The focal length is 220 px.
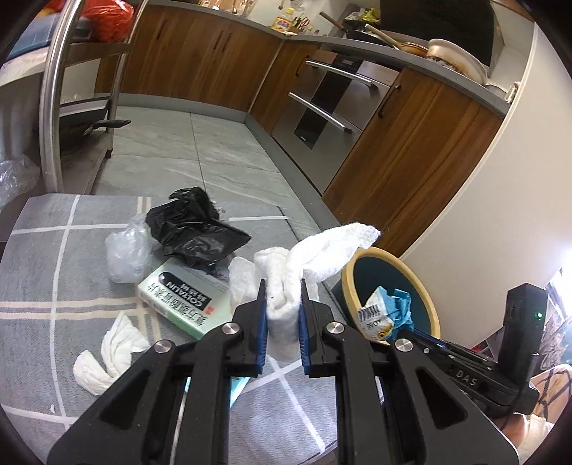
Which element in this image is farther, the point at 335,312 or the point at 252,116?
the point at 252,116

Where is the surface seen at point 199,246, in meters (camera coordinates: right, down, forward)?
(-0.091, 0.013, 0.227)

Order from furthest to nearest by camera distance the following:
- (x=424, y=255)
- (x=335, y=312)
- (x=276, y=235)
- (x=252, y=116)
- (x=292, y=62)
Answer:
(x=252, y=116)
(x=292, y=62)
(x=424, y=255)
(x=276, y=235)
(x=335, y=312)

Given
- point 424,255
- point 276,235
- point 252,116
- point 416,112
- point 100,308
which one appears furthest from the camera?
point 252,116

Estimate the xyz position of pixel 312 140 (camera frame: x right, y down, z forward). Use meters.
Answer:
(0.132, -0.431, 0.934)

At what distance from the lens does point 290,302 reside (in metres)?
0.096

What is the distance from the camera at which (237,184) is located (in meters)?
0.897

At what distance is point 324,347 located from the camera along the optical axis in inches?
2.77

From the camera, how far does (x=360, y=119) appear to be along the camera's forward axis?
70.6cm

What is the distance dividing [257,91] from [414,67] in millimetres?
1217

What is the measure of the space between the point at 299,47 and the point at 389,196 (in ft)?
3.636

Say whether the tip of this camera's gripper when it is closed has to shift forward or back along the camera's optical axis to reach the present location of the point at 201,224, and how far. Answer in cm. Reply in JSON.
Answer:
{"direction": "forward", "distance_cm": 10.0}

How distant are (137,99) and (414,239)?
5.624 ft

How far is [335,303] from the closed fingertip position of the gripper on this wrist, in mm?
220

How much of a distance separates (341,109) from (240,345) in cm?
93.4

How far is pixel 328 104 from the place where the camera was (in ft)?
2.754

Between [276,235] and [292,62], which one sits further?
[292,62]

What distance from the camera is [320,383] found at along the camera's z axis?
21.6 cm

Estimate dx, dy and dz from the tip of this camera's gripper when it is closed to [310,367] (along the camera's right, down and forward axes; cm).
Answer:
(1.0, 1.0, -6.6)

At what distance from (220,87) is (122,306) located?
1570 millimetres

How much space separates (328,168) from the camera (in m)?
0.858

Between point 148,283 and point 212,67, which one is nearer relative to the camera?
point 148,283

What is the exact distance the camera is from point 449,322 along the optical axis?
37.4 cm

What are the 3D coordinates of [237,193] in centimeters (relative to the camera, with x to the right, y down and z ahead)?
(-17.9, -16.1, 84.3)

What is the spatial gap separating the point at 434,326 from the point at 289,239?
0.352 meters

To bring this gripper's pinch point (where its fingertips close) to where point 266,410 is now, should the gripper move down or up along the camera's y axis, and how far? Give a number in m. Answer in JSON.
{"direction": "down", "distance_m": 0.145}

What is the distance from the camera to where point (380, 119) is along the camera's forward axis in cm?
63.7
